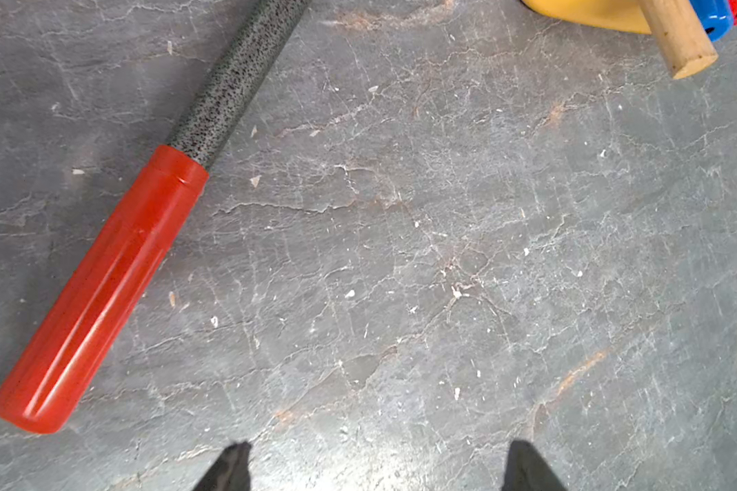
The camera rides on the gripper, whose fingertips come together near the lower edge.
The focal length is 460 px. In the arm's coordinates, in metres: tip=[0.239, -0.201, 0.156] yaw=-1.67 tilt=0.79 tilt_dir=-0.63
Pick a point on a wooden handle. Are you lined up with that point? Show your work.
Wooden handle: pixel (674, 25)
Going straight down, the gripper lands at: (237, 384)
Error right in the image ~ 0.211 m
Error up in the image ~ 0.179 m
Image right, in the arm's axes = (cos(yaw), sin(yaw)) = (cos(-1.67), sin(-1.67)) = (-0.099, -0.995)
Image up, in the arm's axes = (-sin(yaw), cos(yaw)) = (0.995, -0.099)
Move = error right * image right + error up * image up = 0.211 * (-0.099, -0.995) + 0.179 * (0.995, -0.099) = (0.157, -0.228) m
New position = tip + move = (0.239, -0.201) + (0.157, -0.228) = (0.396, -0.429) m
Distance to move = sqrt(0.157**2 + (-0.228)**2) = 0.277 m
Lined up (within 0.02 m)? 0.277 >= 0.02, so no
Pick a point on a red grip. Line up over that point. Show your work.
Red grip: pixel (63, 356)
Going straight down, the gripper lands at: (237, 384)
Error right in the image ~ -0.070 m
Error up in the image ~ 0.017 m
Image right, in the arm's axes = (cos(yaw), sin(yaw)) = (cos(-1.67), sin(-1.67)) = (-0.099, -0.995)
Image up, in the arm's axes = (-sin(yaw), cos(yaw)) = (0.995, -0.099)
Move = error right * image right + error up * image up = -0.070 * (-0.099, -0.995) + 0.017 * (0.995, -0.099) = (0.024, 0.068) m
New position = tip + move = (0.239, -0.201) + (0.024, 0.068) = (0.263, -0.133) m
Distance to move = sqrt(0.024**2 + 0.068**2) = 0.072 m
Lined up before moving (within 0.02 m)? 0.072 >= 0.02, so no
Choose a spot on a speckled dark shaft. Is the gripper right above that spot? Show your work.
Speckled dark shaft: pixel (238, 74)
Going straight down, the gripper lands at: (237, 384)
Error right in the image ~ -0.012 m
Error up in the image ~ 0.133 m
Image right, in the arm's axes = (cos(yaw), sin(yaw)) = (cos(-1.67), sin(-1.67)) = (-0.099, -0.995)
Image up, in the arm's axes = (-sin(yaw), cos(yaw)) = (0.995, -0.099)
Move = error right * image right + error up * image up = -0.012 * (-0.099, -0.995) + 0.133 * (0.995, -0.099) = (0.134, -0.001) m
New position = tip + move = (0.239, -0.201) + (0.134, -0.001) = (0.373, -0.202) m
Distance to move = sqrt(0.134**2 + (-0.001)**2) = 0.134 m
Lined up (within 0.02 m)? 0.134 >= 0.02, so no
